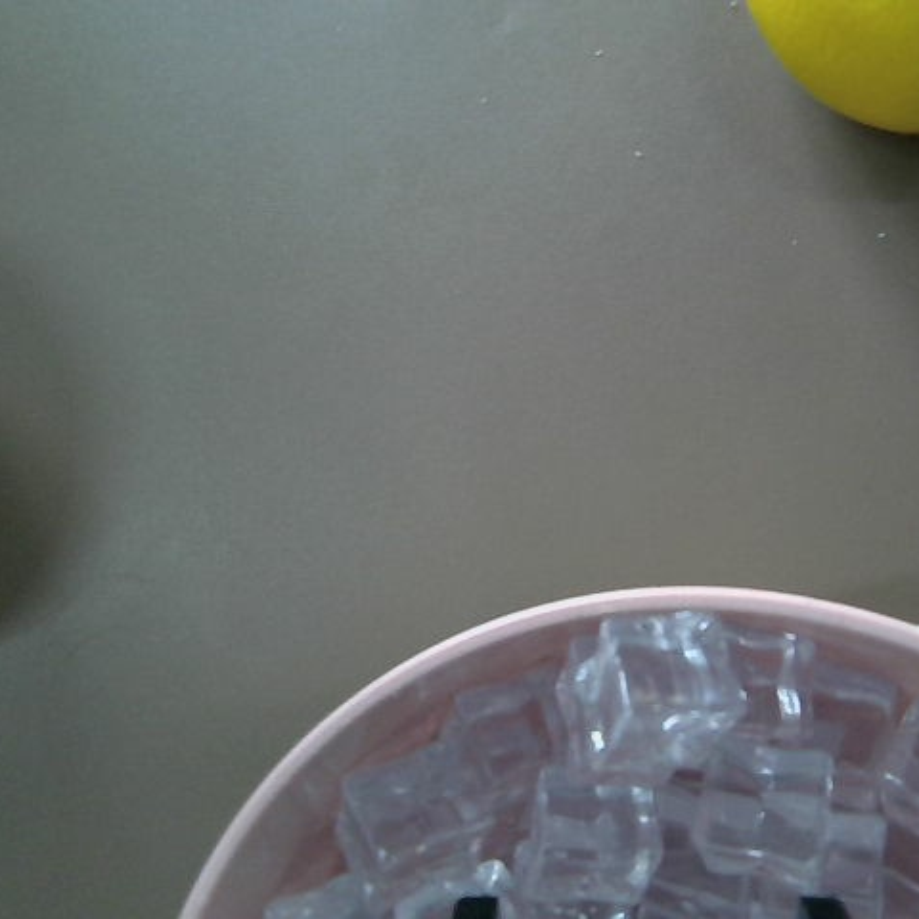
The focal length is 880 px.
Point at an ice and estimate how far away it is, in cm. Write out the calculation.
Location: (592, 851)
Endpoints: (530, 833), (657, 862)
Apparent span = √((657 - 530)² + (862 - 833)²) = 130 px
Physical span ≈ 2.7 cm
Distance from the camera = focal length × physical span / apparent span = 880 × 2.7 / 130 = 18.3 cm
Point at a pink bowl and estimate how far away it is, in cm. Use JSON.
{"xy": [276, 847], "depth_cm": 16.6}
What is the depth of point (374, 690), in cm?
15.2
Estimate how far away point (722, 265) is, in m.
0.245
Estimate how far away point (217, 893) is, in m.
0.156
